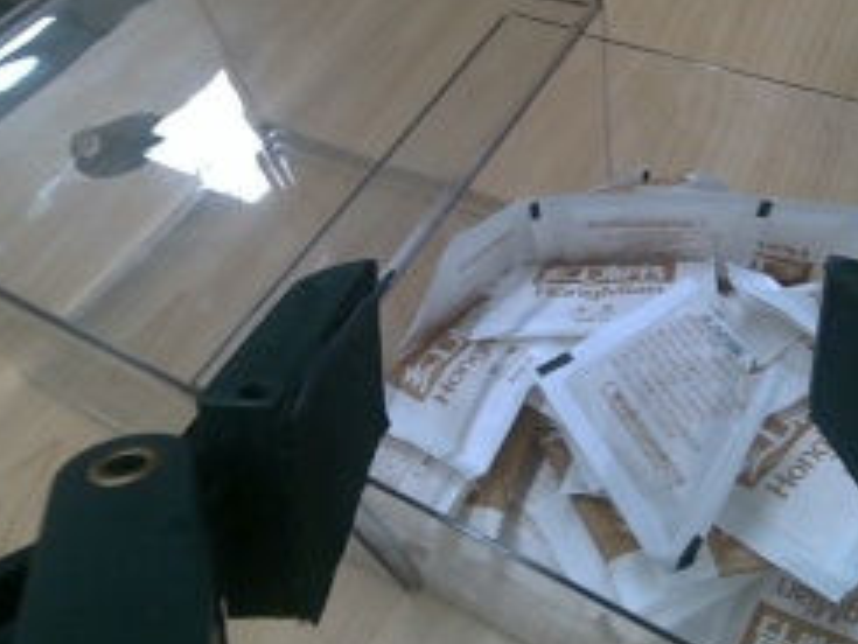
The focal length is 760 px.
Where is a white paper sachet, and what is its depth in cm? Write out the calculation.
Location: (660, 390)
Edge pixels: (595, 471), (760, 358)
Apparent span = sqrt((760 - 595)**2 + (471 - 358)**2) = 200 px
Actual span ~ 4.6 cm
Distance from the camera = focal length * actual span / apparent span = 760 * 4.6 / 200 = 17.5 cm
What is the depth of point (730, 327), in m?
0.19
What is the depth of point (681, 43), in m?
0.38
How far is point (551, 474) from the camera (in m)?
0.21
